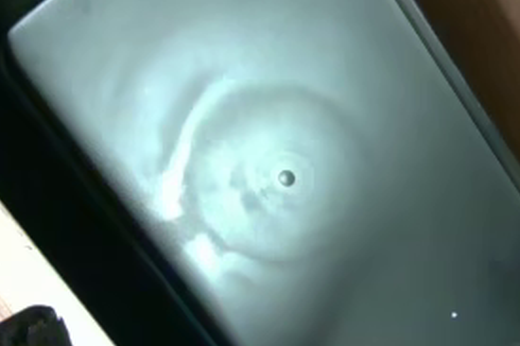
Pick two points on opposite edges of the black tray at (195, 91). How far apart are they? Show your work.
True span ~ 18.6 cm
Opposite edges: (81, 298), (449, 62)
Span in pixels = sqrt((449 - 81)**2 + (298 - 62)**2) = 437 px
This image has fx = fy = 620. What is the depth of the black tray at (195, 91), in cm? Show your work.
Depth = focal length * true span / span in pixels = 620 * 18.6 / 437 = 26.4 cm
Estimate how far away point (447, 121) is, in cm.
25.8
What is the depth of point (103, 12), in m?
0.267
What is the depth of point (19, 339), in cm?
8.6
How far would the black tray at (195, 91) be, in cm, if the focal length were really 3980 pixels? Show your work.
Depth = focal length * true span / span in pixels = 3980 * 18.6 / 437 = 169.4 cm
